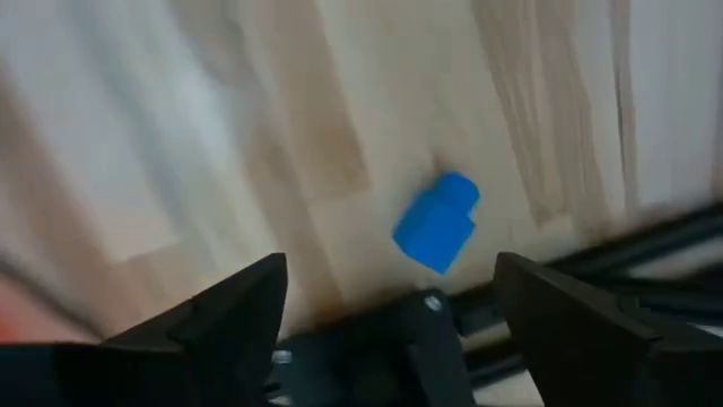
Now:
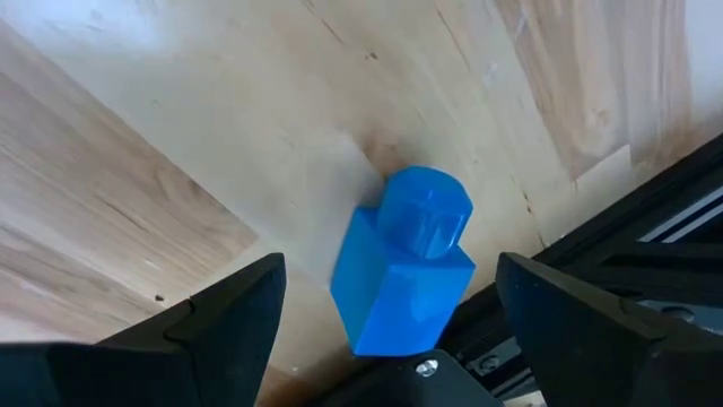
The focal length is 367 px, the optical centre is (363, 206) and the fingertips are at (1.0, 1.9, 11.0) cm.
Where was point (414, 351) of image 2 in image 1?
[434, 264]
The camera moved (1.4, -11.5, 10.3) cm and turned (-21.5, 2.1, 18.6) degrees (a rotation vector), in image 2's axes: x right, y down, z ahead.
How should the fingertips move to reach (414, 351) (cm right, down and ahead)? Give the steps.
Same point in image 1: (434, 264)
Lens distortion: small
Without the rotation = (434, 264) rotated by (21.5, -2.1, -18.6) degrees = (414, 103)
Parallax in y = 103 - 351 = -248 px
Pixels from centre = 103 - 206 = -103 px
Depth = (focal length * move down - pixels from centre * move ahead) / parallax = (367 * (-11.5) - (-103) * 10.3) / (-248) = (-4220.5 - (-1060.9)) / (-248) = -3159.6 / (-248) = 12.7 cm
Right of the camera = (x - centre x) * depth / focal length = (414 - 363) * 12.7 / 367 = 1.8 cm
Down from the camera = (y - centre y) * depth / focal length = (351 - 206) * 12.7 / 367 = 5.0 cm
From the fingertips = (right, down, depth) - fingertips = (1.8, 5.0, 12.7) - (1.0, 1.9, 11.0) = (0.8, 3.1, 1.7) cm
Would closing now pinch that exact spot? no
